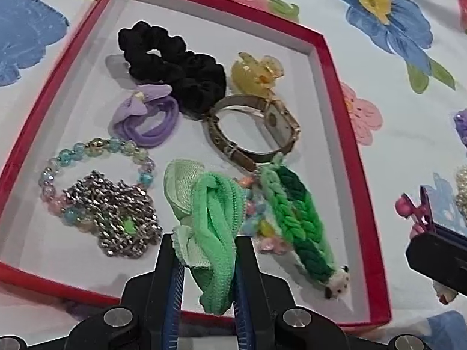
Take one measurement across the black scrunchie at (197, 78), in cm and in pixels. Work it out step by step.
Physical size: about 8.8 cm
Edges: (119, 32), (220, 99)
Apparent size = sqrt((220 - 119)^2 + (99 - 32)^2) = 121 px
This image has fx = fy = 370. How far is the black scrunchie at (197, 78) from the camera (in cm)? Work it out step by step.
Depth = focal length * physical size / apparent size = 370 * 8.8 / 121 = 26.9 cm
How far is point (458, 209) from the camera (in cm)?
32.5
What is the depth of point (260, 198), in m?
0.226
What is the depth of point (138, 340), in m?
0.075
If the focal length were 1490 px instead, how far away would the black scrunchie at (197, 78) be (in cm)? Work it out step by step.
Depth = focal length * physical size / apparent size = 1490 * 8.8 / 121 = 108.4 cm
